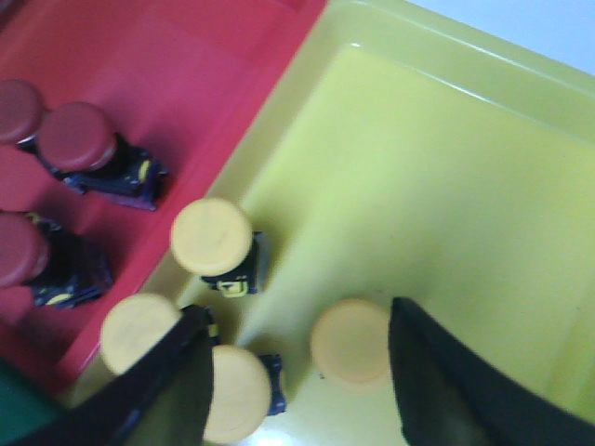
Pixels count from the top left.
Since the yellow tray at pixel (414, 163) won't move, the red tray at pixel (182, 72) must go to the right in the image to meet it.
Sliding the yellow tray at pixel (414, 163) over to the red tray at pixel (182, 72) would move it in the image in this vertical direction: up.
